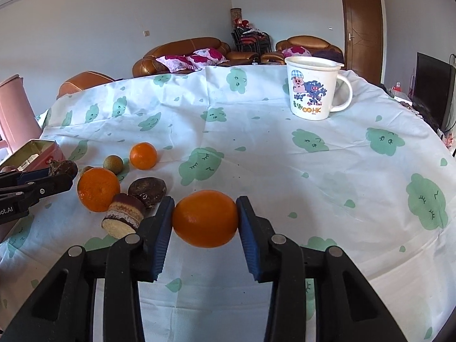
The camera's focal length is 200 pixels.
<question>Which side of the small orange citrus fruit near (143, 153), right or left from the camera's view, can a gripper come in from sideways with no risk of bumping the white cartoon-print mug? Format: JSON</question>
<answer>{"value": "left"}</answer>
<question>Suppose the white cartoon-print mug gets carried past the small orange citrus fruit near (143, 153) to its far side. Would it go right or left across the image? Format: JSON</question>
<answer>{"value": "left"}</answer>
